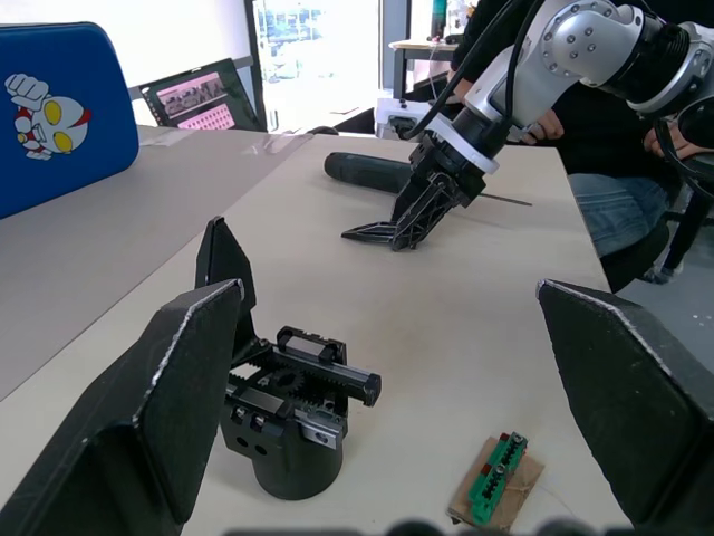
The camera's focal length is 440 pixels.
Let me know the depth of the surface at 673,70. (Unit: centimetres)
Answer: About 30 cm.
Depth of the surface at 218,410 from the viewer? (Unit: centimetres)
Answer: About 8 cm.
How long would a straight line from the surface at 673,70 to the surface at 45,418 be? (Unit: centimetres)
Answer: About 48 cm.
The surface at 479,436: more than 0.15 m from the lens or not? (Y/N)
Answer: Y.
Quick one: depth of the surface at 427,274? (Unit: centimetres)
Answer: About 38 cm.
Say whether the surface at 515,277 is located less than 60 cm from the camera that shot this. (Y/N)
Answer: Y.
